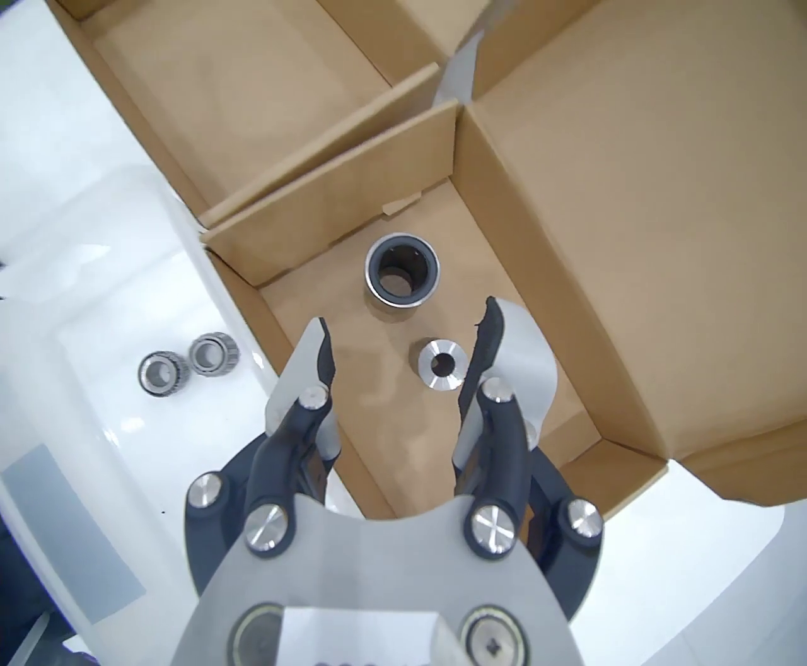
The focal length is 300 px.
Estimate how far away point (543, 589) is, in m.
0.048
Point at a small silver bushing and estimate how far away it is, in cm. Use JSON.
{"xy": [445, 364], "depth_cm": 22.2}
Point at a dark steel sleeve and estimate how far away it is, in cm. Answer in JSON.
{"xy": [401, 268], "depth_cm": 24.3}
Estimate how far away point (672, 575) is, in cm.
26.7
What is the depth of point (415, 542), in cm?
5.5
